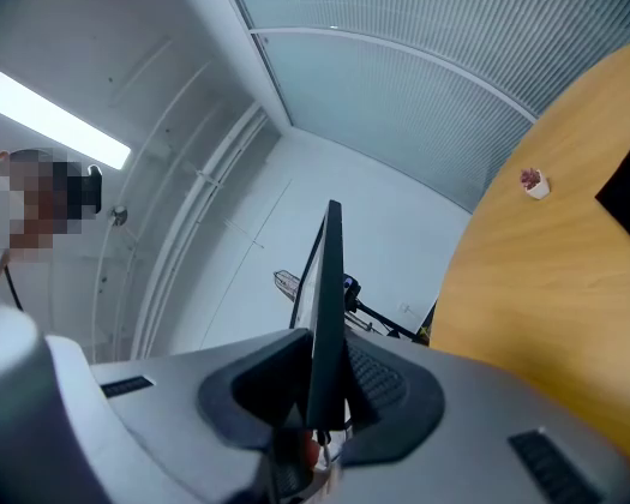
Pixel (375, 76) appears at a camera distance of 0.752 metres.
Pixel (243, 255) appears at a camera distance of 2.087 metres.
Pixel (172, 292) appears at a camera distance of 2.285 metres.
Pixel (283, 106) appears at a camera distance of 1.474 metres.
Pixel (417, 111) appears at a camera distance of 0.828 metres.
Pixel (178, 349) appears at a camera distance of 2.234 metres.
